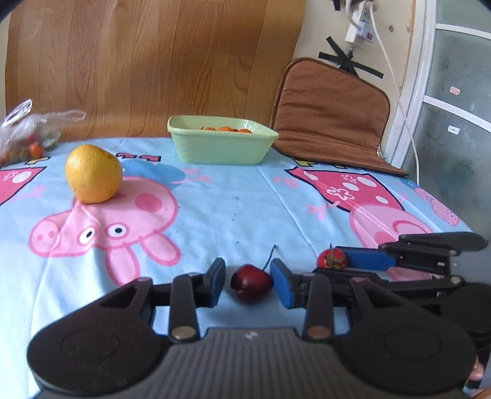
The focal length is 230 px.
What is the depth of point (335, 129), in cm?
56.4
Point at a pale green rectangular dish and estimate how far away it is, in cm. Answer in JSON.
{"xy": [221, 140], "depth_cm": 30.9}
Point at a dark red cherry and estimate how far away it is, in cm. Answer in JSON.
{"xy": [251, 282], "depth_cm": 13.8}
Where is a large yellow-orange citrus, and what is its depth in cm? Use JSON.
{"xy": [94, 174], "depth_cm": 17.6}
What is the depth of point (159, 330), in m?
0.115
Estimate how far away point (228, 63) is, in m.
0.424
